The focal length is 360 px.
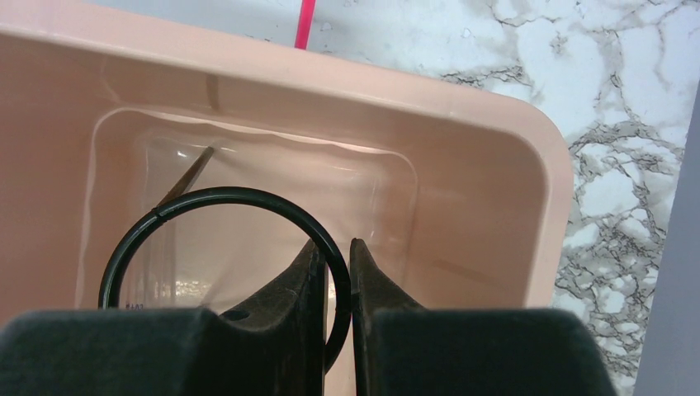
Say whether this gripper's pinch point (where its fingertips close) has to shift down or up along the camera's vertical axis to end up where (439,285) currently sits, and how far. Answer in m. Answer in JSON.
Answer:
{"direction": "down", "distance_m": 0.028}

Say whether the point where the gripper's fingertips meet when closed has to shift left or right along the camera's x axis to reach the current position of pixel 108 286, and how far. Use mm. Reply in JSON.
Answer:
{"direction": "left", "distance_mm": 70}

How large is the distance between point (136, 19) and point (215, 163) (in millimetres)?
146

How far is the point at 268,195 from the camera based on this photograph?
117mm

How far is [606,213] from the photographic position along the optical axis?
0.991ft

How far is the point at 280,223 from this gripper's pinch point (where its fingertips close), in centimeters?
10.5

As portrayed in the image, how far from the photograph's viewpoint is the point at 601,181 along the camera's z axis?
29.7 cm

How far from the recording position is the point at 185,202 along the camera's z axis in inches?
4.40

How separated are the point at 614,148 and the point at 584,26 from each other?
0.101 m

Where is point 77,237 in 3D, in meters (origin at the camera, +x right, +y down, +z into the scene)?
(-0.142, 0.019, 0.183)

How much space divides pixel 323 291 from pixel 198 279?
15.0 centimetres

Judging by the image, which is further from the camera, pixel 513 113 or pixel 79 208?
pixel 79 208

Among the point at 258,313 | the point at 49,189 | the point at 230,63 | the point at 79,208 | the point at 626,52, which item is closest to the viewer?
the point at 258,313

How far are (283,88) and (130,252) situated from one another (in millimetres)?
70

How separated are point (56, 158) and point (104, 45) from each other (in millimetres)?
94

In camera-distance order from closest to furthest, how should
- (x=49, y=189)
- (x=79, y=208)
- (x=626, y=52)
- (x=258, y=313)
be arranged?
(x=258, y=313) → (x=49, y=189) → (x=79, y=208) → (x=626, y=52)

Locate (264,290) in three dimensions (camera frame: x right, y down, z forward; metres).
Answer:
(-0.022, 0.023, 0.090)

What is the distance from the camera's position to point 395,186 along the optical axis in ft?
0.805

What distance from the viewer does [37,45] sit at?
0.299 ft

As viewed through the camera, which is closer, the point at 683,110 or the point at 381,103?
the point at 381,103

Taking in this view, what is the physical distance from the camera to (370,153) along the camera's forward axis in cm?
22.4

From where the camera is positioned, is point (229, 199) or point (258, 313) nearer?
point (258, 313)

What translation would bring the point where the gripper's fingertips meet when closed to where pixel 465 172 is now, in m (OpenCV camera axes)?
(0.060, -0.032, 0.022)

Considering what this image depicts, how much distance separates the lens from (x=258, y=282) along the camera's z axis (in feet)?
0.808

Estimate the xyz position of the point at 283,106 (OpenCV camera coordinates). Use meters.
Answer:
(-0.024, -0.034, 0.128)

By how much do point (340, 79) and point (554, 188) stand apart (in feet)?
0.266

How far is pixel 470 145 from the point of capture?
0.140 m
